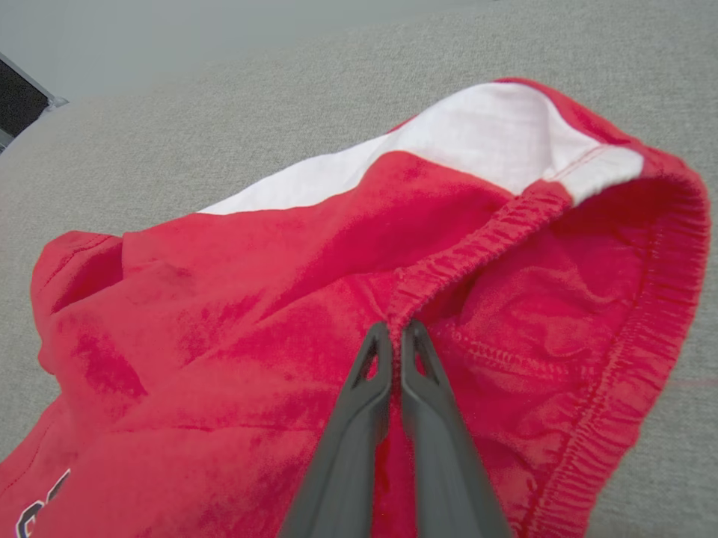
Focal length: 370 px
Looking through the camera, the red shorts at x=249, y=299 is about 142 millimeters away.
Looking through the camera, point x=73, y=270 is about 175 millimeters away.
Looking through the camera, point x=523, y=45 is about 208 millimeters away.
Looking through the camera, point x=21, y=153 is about 439 millimeters away.
